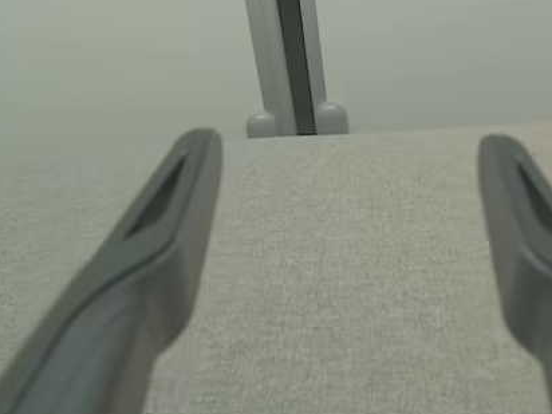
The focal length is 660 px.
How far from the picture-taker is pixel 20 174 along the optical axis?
48.5 cm

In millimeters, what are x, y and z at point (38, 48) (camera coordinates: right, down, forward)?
(-286, -193, 816)

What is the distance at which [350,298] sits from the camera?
299 mm

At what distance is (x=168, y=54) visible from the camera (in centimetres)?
79.4

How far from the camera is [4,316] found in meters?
0.331

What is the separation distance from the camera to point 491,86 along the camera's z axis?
76.7 centimetres

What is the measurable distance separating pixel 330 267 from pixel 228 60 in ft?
1.696

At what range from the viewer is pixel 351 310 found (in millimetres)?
293

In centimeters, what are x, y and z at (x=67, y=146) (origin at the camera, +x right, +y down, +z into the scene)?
(-26.6, -8.0, 88.5)

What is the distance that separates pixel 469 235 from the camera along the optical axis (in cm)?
32.5

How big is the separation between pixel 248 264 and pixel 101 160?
7.92 inches

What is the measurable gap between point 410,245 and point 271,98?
517 mm

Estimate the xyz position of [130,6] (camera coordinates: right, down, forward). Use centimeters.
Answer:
(-16.9, -23.4, 76.8)

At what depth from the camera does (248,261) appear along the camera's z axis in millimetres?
335

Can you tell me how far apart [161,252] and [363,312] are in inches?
8.47

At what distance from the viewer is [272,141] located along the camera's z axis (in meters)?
0.480

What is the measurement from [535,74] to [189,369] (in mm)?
621
